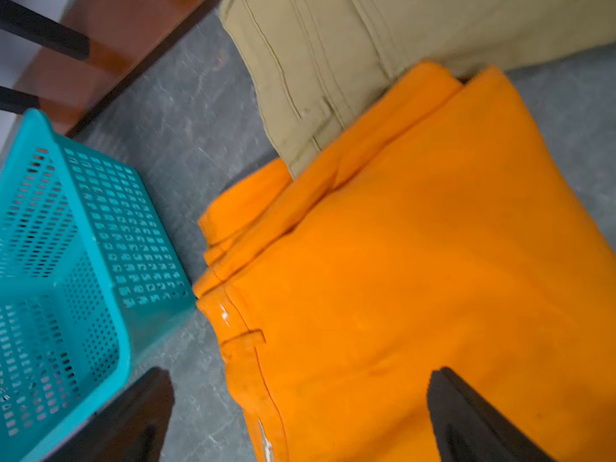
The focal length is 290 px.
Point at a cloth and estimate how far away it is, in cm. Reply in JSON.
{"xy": [428, 254], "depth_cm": 17.3}
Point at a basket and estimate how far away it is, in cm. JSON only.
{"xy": [75, 289], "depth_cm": 44.3}
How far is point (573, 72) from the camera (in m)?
0.170
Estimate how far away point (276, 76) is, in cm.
22.7
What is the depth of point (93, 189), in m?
0.275
